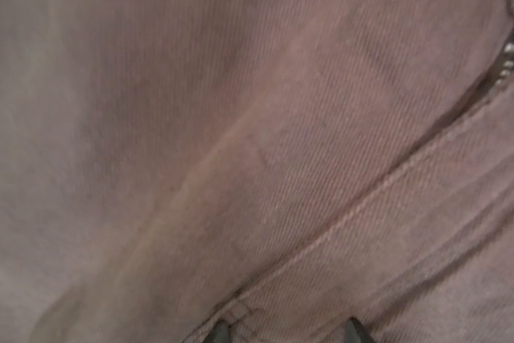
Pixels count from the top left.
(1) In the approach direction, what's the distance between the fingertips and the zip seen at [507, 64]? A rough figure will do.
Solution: 0.02 meters ahead.
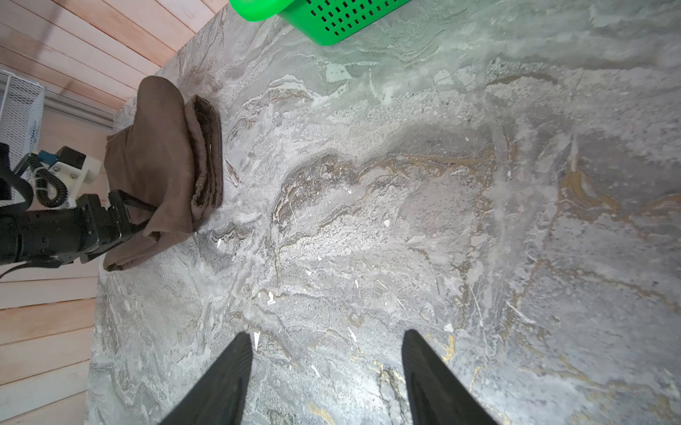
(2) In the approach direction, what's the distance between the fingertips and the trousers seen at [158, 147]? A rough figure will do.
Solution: 0.30 meters ahead.
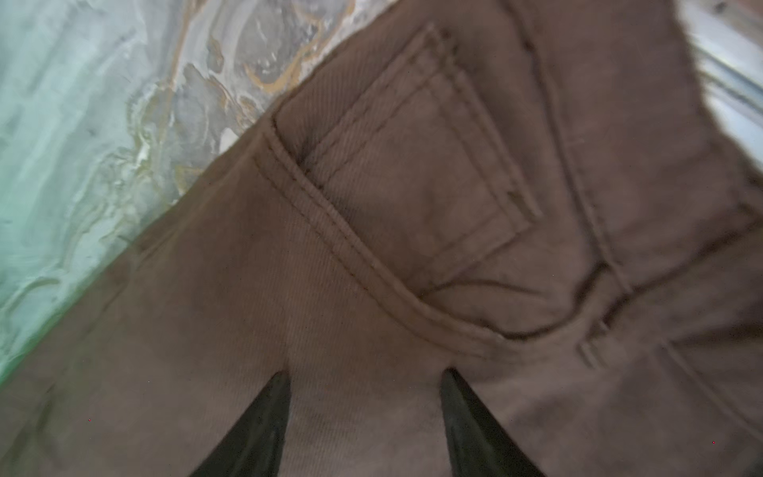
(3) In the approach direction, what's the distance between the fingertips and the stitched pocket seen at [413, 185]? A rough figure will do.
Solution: 0.02 meters ahead.
